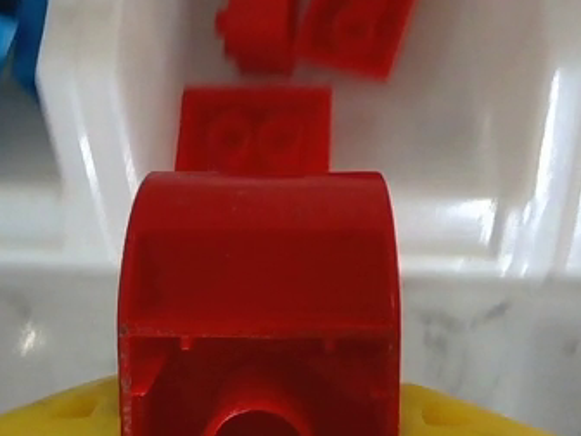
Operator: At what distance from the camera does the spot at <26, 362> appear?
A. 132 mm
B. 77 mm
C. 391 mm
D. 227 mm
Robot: D
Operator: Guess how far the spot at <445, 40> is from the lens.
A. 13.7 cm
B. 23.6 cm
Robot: B
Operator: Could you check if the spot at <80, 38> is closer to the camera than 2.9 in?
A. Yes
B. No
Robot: B
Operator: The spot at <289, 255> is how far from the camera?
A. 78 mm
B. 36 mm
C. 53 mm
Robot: A
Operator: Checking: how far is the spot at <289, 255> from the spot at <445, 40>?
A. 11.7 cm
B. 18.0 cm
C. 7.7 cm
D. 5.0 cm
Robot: B
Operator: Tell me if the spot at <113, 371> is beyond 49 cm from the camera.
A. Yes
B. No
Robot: B
